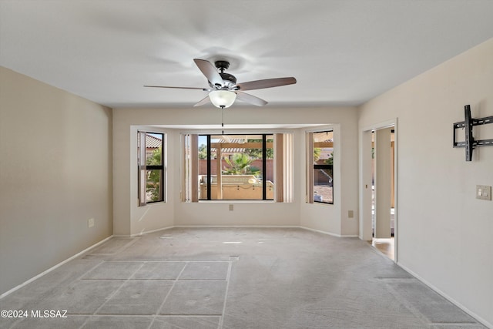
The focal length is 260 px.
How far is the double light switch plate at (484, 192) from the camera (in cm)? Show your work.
Opposite edges: (483, 185), (483, 200)
True size ~ 12.6 cm
Apparent size = 200 - 185 = 15 px
Depth = focal length * true size / apparent size = 260 * 12.6 / 15 = 218.4 cm
